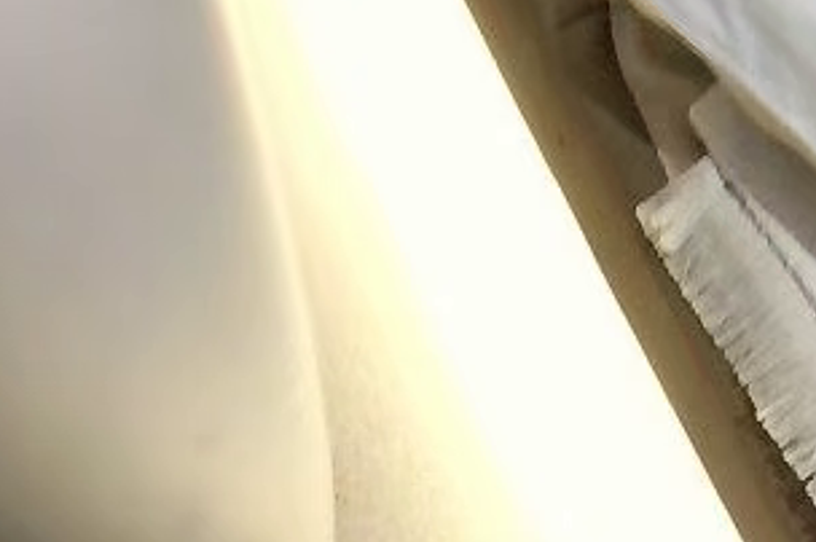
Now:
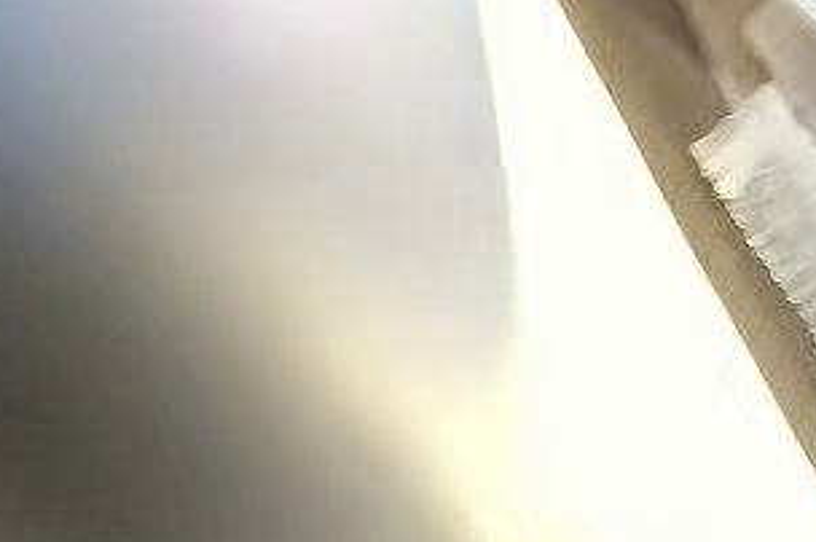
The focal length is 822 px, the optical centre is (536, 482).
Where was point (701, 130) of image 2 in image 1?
[644, 195]
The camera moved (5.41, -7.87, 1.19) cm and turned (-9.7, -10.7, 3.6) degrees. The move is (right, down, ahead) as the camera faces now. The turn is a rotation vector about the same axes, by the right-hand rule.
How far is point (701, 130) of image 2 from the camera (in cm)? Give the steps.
Match in image 1: (644, 195)
Lens distortion: small
Corrected for the turn = (644, 195) rotated by (9.7, 10.7, -3.6) degrees = (796, -2)
Shift in y = -2 − 130 = -132 px
Pixels from centre = -2 − 482 = -484 px
Depth = (focal length × move down − pixels from centre × move ahead) ÷ shift = (822 × (-7.87) − (-484) × 1.19) ÷ (-132) = (-6469.14 − (-575.96)) ÷ (-132) = -5893.18 ÷ (-132) = 44.6 cm
